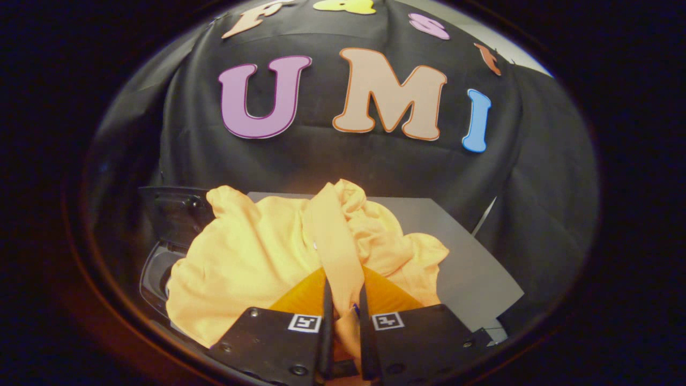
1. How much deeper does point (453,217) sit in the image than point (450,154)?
From the camera, point (453,217) is more distant than point (450,154) by 0.143 m.
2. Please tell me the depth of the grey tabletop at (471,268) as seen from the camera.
Seen from the camera, the grey tabletop at (471,268) lies at a depth of 0.169 m.
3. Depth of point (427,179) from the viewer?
In camera coordinates, point (427,179) has a depth of 0.536 m.
